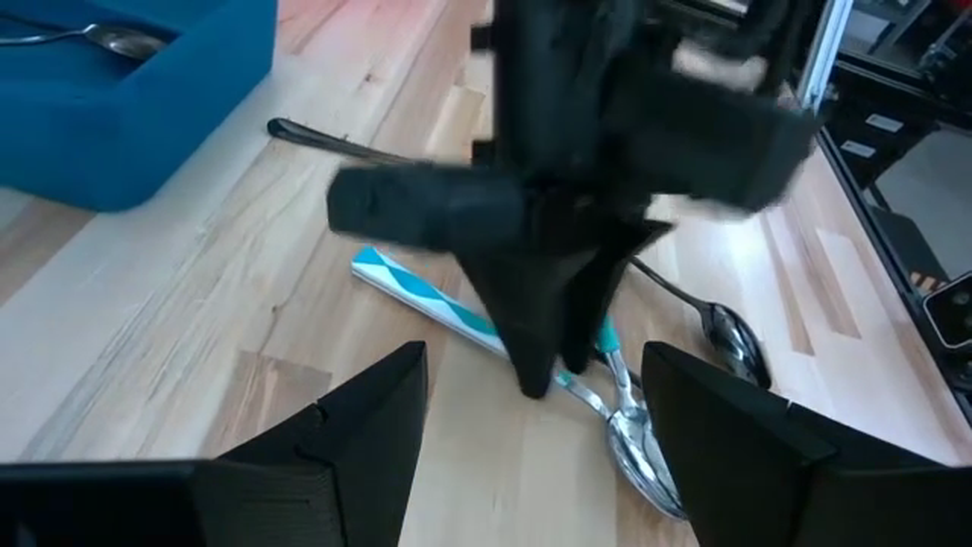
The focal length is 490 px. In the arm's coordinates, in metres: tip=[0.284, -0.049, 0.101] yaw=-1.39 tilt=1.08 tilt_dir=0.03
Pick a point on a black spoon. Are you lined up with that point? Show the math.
Black spoon: pixel (731, 335)
Going straight down, the gripper lands at: (441, 506)
Error right in the picture ~ 0.150 m
Error up in the picture ~ 0.094 m
Picture right, in the arm's axes = (cos(yaw), sin(yaw)) = (cos(-1.39), sin(-1.39)) = (0.180, -0.984)
Picture up, in the arm's axes = (-sin(yaw), cos(yaw)) = (0.984, 0.180)
Move = error right * picture right + error up * picture up = 0.150 * (0.180, -0.984) + 0.094 * (0.984, 0.180) = (0.119, -0.131) m
Goal = tip + move = (0.284, -0.049) + (0.119, -0.131) = (0.403, -0.180) m
Distance to move = sqrt(0.119**2 + (-0.131)**2) = 0.177 m
Lined up (within 0.02 m)? 0.177 >= 0.02, so no
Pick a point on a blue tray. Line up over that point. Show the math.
Blue tray: pixel (110, 119)
Going straight down, the gripper lands at: (441, 506)
Error right in the picture ~ -0.154 m
Error up in the picture ~ 0.119 m
Picture right, in the arm's axes = (cos(yaw), sin(yaw)) = (cos(-1.39), sin(-1.39)) = (0.180, -0.984)
Picture up, in the arm's axes = (-sin(yaw), cos(yaw)) = (0.984, 0.180)
Move = error right * picture right + error up * picture up = -0.154 * (0.180, -0.984) + 0.119 * (0.984, 0.180) = (0.089, 0.173) m
Goal = tip + move = (0.284, -0.049) + (0.089, 0.173) = (0.373, 0.124) m
Distance to move = sqrt(0.089**2 + 0.173**2) = 0.195 m
Lined up already (within 0.02 m)? 0.195 >= 0.02, so no
